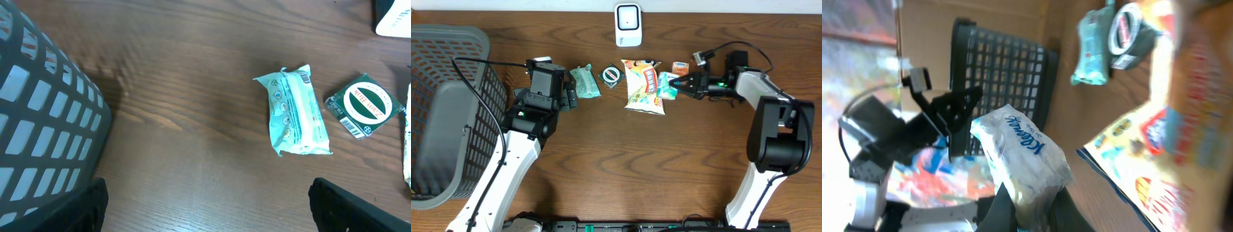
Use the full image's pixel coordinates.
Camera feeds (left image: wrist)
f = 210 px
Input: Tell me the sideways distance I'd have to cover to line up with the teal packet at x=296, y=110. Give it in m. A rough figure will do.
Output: My estimate is 0.11 m right.
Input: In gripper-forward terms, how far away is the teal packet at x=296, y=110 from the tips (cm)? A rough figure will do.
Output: Around 16 cm forward.
